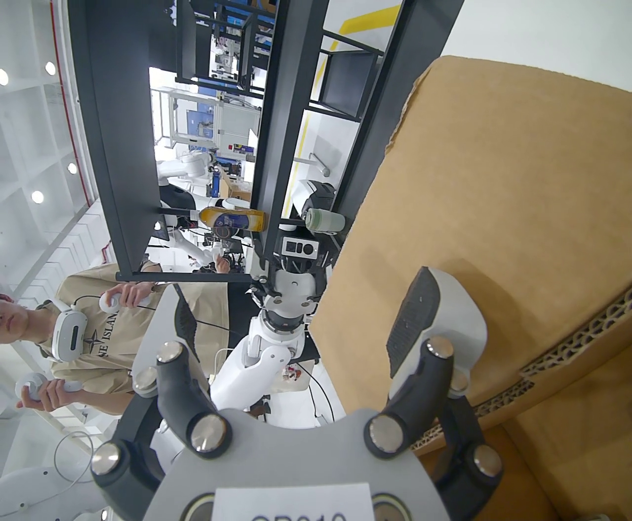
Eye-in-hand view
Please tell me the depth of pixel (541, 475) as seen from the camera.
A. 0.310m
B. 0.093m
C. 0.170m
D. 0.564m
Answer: C
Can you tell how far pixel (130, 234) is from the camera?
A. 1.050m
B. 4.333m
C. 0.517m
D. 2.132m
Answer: C
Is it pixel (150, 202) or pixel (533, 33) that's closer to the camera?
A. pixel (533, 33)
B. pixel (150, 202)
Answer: A
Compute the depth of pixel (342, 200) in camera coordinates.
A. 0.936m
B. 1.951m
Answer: A
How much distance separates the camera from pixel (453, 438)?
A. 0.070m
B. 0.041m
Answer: A
